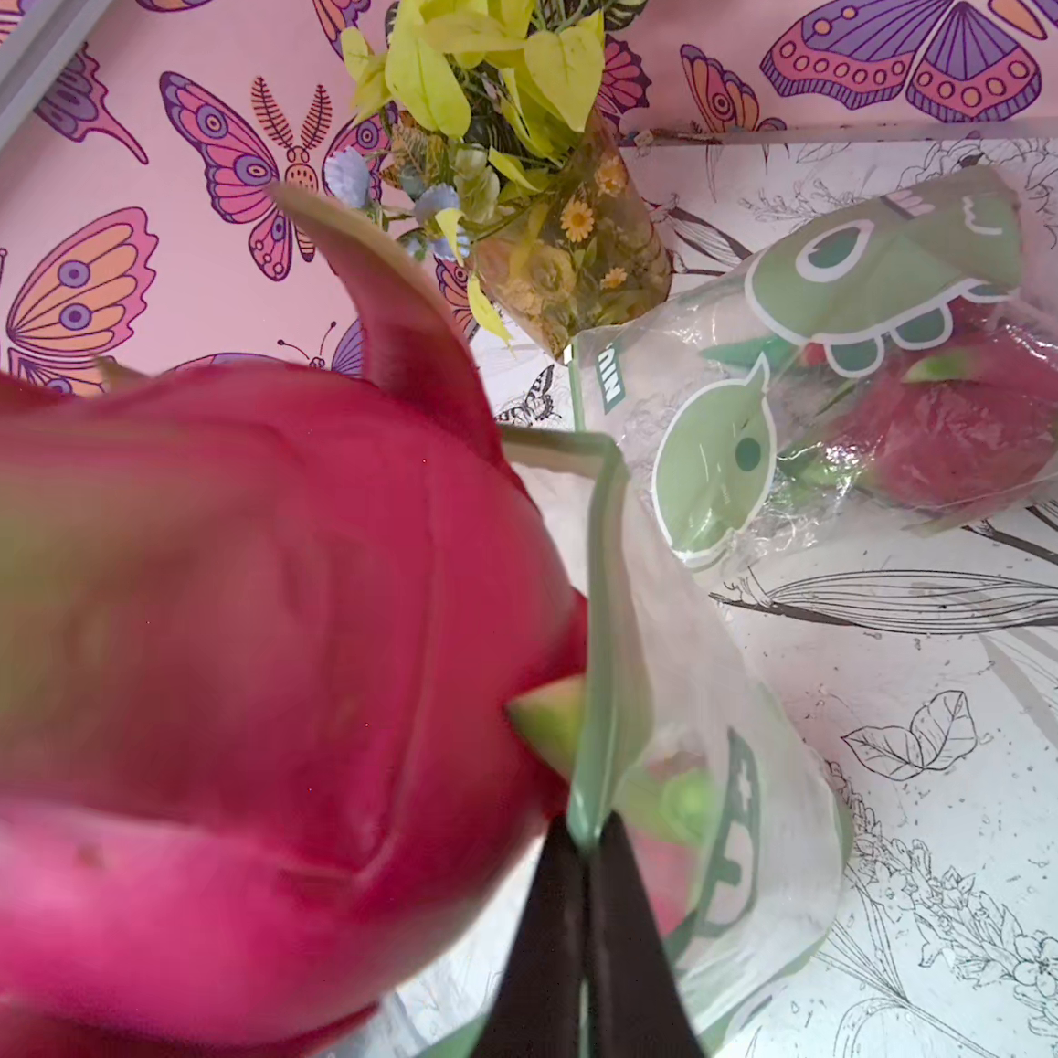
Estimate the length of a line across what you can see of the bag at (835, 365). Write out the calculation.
Real size ≈ 16.2 cm
Opposite edges: (793, 233), (879, 502)
Apparent size = √((879 - 793)² + (502 - 233)²) = 282 px
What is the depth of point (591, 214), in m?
0.461
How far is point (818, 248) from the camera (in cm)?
35.9
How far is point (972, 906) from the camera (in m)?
0.292
